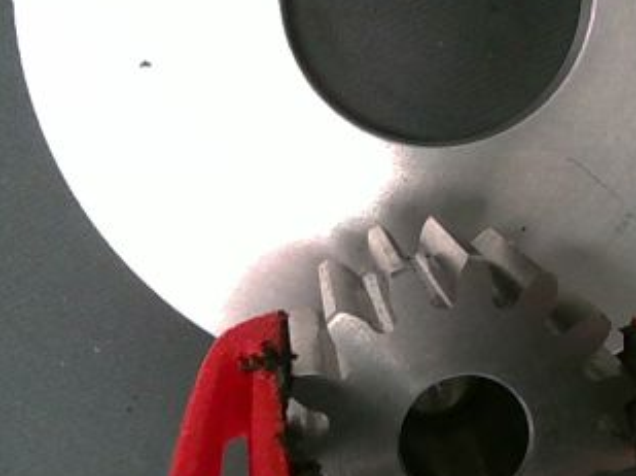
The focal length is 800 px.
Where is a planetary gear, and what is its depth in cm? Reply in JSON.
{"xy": [457, 345], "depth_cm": 9.0}
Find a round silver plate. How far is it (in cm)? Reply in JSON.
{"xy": [221, 176], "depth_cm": 12.9}
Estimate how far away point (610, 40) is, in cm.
12.9
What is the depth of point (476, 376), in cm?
8.9
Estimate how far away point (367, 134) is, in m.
0.13
